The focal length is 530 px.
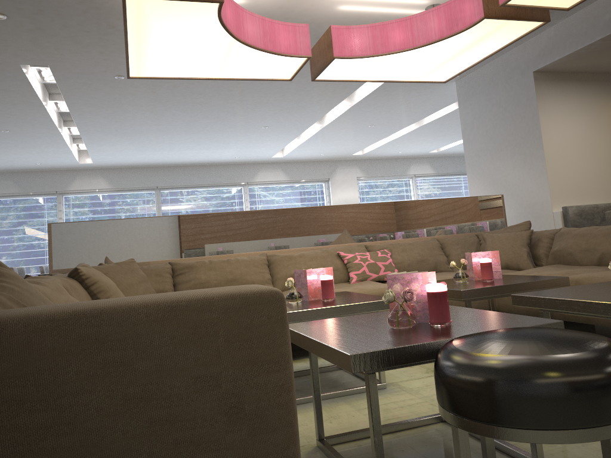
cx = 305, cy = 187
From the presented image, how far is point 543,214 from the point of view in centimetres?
505

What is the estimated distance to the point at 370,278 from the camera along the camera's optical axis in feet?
12.5

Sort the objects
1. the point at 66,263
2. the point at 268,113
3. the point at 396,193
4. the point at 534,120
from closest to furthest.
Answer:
the point at 66,263 → the point at 534,120 → the point at 268,113 → the point at 396,193

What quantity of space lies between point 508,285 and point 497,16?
5.02 ft

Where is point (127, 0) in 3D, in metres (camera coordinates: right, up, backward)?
(-0.84, 0.88, -2.47)

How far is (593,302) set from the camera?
5.97 feet

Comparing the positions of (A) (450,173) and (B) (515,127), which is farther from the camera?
(A) (450,173)

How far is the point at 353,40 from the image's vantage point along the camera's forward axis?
349cm

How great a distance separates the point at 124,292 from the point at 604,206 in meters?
4.27

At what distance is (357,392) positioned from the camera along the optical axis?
2411 millimetres

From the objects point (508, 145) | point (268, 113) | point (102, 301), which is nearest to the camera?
point (102, 301)

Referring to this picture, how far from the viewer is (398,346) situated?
1338 mm

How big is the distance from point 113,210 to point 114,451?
32.5 feet

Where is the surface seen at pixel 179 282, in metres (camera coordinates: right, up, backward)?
(-0.85, -0.65, -3.56)

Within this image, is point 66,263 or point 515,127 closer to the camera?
point 66,263

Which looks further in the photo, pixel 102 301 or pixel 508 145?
pixel 508 145

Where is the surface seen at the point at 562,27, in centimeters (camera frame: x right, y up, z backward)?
(230, 143, -473)

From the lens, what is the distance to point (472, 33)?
327 centimetres

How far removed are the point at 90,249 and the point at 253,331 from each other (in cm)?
323

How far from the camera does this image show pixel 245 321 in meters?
0.81

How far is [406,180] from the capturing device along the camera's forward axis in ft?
39.0

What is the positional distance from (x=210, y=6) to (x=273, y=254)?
1901mm

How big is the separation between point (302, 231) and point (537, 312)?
1.78 meters
